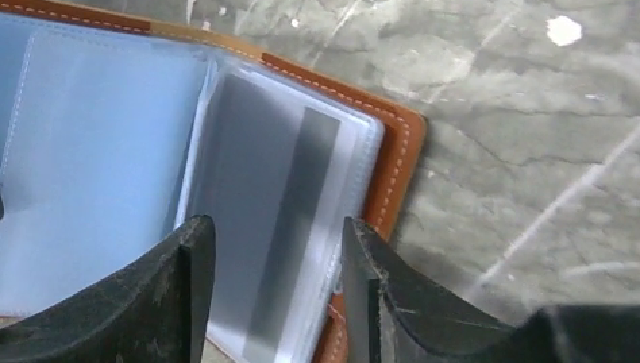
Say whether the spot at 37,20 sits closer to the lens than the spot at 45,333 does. No.
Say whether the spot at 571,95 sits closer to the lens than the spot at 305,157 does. Yes.
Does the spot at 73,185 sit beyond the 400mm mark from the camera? No.
